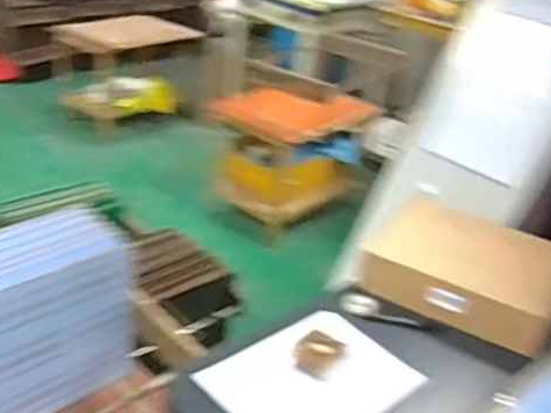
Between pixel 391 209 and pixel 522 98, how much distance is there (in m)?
0.388

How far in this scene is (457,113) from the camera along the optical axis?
145.3 centimetres

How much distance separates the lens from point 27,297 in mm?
1202

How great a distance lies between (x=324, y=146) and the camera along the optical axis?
9.426ft

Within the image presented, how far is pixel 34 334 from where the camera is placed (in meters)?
1.215

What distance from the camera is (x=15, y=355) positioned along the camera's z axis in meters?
1.195

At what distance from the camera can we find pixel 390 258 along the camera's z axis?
123.8 centimetres

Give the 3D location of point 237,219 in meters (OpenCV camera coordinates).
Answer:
(-0.173, 0.060, 2.942)

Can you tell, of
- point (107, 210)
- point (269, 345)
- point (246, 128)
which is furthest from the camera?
point (246, 128)

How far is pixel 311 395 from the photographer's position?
100.4 centimetres

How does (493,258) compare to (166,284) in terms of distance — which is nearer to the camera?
(493,258)

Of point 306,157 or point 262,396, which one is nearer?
point 262,396

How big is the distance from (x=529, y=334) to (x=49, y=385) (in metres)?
0.874

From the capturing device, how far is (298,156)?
2849 mm

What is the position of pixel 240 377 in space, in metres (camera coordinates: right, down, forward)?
(-0.054, 0.265, 1.007)

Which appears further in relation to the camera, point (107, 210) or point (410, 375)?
point (107, 210)

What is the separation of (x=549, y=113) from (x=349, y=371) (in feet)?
2.188

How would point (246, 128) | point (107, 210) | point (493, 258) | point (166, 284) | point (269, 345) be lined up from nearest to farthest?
1. point (269, 345)
2. point (493, 258)
3. point (166, 284)
4. point (107, 210)
5. point (246, 128)

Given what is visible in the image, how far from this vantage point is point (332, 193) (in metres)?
2.892

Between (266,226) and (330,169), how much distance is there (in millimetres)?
365

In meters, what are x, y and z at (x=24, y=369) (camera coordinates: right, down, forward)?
(-0.481, 0.313, 1.204)

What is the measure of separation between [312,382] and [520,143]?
69.5cm

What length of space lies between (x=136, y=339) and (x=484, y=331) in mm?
658
